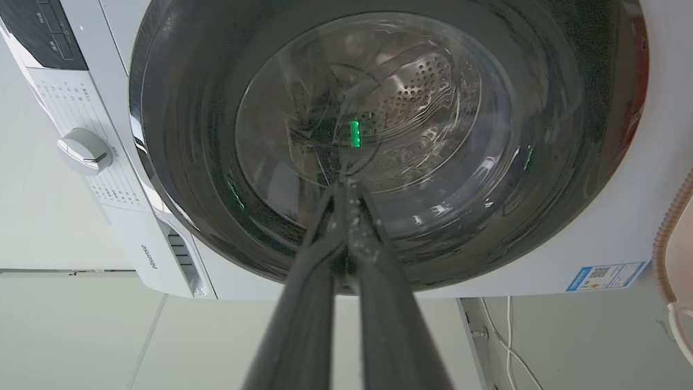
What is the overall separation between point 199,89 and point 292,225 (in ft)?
0.70

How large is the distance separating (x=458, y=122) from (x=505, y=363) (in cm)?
111.3

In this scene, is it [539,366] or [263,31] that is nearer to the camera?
[263,31]

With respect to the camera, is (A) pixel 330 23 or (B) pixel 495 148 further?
(B) pixel 495 148

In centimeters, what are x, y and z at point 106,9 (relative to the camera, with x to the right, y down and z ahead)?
(-21.4, -16.5, 27.9)

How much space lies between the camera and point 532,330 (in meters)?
1.01

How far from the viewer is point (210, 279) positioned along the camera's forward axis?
1.767 ft

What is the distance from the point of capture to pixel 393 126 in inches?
15.68

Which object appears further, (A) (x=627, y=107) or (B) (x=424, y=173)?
(B) (x=424, y=173)

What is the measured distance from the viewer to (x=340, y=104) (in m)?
0.37

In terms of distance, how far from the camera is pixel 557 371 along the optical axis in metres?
0.89

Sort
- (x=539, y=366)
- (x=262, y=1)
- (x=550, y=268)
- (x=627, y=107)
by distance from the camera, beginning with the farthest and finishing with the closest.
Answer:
1. (x=539, y=366)
2. (x=550, y=268)
3. (x=627, y=107)
4. (x=262, y=1)

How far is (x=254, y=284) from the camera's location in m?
0.54

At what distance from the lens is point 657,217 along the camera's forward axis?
0.48 metres

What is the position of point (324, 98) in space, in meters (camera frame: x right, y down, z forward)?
(-0.025, -0.106, 0.361)

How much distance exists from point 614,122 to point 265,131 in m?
0.35

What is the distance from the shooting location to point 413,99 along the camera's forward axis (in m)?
0.38

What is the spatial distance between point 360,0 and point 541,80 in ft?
0.58

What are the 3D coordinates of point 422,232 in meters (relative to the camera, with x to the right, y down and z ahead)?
(0.103, 0.049, 0.464)

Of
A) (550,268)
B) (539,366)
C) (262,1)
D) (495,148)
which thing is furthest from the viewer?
(539,366)

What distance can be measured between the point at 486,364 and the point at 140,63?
1430mm

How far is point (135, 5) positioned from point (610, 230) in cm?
64.0

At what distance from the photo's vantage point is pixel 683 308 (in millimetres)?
372
